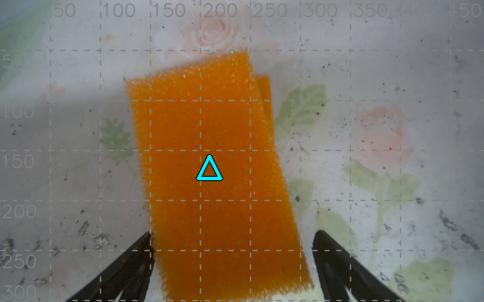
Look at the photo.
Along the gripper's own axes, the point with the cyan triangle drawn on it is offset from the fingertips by 1.2 centimetres to the left, 4.1 centimetres up and 1.0 centimetres forward.
